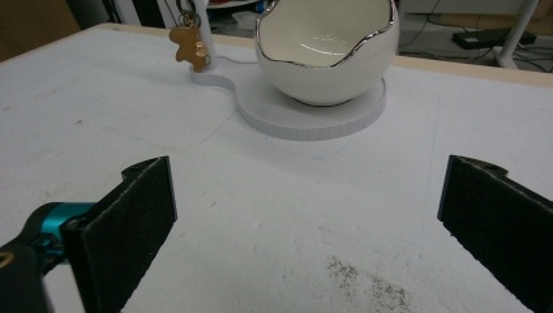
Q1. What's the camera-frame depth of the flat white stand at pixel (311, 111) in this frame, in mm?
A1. about 281 mm

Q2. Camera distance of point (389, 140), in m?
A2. about 0.262 m

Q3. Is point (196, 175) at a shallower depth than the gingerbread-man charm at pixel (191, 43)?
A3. yes

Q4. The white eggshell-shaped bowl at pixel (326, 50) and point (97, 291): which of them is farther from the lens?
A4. the white eggshell-shaped bowl at pixel (326, 50)

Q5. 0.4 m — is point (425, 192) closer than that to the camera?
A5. yes

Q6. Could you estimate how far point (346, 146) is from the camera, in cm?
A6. about 26.0 cm

